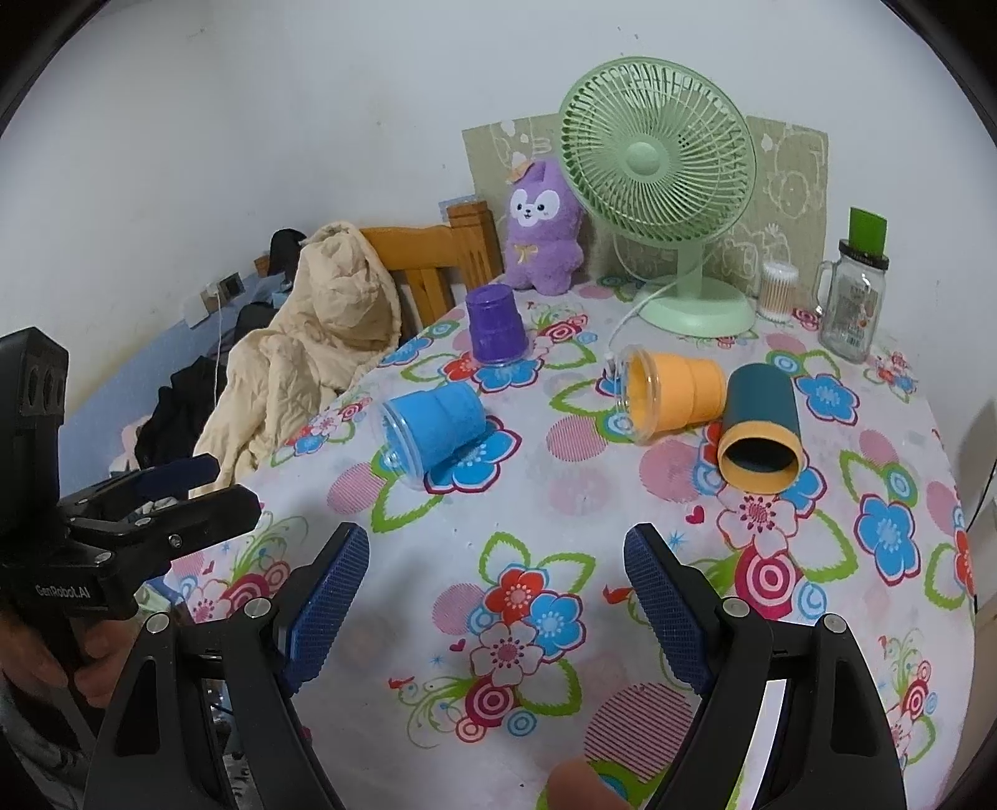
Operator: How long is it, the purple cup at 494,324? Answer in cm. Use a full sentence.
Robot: The longest side of the purple cup at 494,324 is approximately 9.2 centimetres.
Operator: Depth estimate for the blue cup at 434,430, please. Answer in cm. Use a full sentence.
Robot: In camera coordinates, the blue cup at 434,430 has a depth of 29.1 centimetres.
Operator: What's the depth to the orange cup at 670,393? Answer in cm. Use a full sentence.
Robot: Seen from the camera, the orange cup at 670,393 lies at a depth of 26.3 centimetres.
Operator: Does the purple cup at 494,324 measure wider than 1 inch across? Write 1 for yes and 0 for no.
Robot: 1
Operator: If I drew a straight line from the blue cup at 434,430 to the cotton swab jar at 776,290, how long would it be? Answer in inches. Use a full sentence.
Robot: The distance from the blue cup at 434,430 to the cotton swab jar at 776,290 is 18.5 inches.
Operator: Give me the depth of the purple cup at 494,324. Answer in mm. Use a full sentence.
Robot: In this image, the depth of the purple cup at 494,324 is roughly 403 millimetres.
